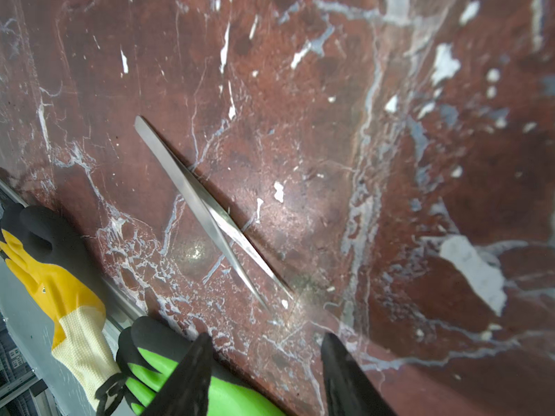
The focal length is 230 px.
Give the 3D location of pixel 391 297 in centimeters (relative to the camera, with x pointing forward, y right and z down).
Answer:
(9.6, 4.5, 3.4)

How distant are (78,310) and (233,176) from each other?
0.629 ft

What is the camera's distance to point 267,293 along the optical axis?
0.126 meters

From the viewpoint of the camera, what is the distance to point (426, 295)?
90 mm

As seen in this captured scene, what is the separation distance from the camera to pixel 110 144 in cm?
15.9

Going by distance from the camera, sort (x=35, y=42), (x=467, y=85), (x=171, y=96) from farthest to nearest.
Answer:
(x=35, y=42) > (x=171, y=96) > (x=467, y=85)

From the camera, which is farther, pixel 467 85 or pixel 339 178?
pixel 339 178

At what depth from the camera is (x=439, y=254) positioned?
84 millimetres

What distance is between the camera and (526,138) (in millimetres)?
68

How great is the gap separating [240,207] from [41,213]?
23.3 centimetres

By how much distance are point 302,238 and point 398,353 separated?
59 millimetres

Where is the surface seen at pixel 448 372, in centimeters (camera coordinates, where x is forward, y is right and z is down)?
(9.3, 6.5, 5.9)

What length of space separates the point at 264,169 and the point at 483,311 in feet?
0.306

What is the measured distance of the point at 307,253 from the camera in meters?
0.108

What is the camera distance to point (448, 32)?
69 millimetres

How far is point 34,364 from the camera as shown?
0.540m

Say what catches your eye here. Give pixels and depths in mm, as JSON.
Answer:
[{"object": "metal tweezers", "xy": [206, 213], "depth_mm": 129}]

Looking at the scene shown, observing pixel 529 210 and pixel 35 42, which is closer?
pixel 529 210
